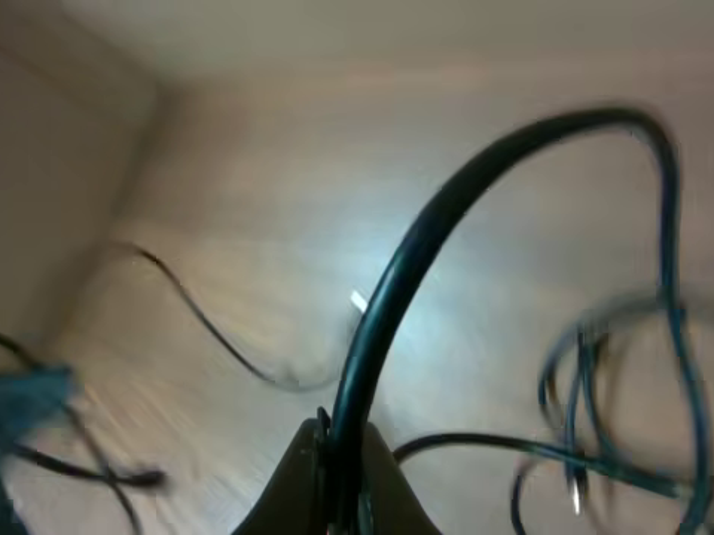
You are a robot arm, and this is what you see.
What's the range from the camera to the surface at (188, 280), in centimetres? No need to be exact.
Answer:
about 69 cm
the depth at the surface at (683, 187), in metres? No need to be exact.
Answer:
about 0.37 m
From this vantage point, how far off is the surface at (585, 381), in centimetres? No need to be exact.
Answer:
about 37 cm
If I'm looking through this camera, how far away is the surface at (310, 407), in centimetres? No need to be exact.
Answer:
about 50 cm
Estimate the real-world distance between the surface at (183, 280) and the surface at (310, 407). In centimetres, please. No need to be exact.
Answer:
about 31 cm
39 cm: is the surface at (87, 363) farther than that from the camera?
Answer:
yes
